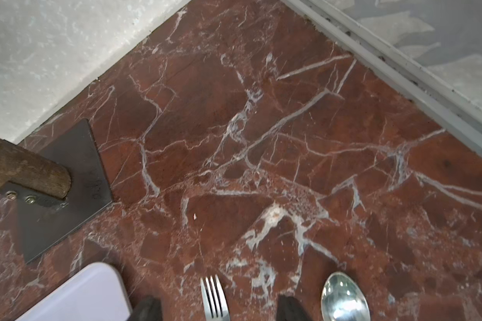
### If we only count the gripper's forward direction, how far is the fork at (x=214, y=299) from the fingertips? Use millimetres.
110

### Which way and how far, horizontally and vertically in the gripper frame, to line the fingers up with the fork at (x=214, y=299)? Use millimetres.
6 to the left, 146 down

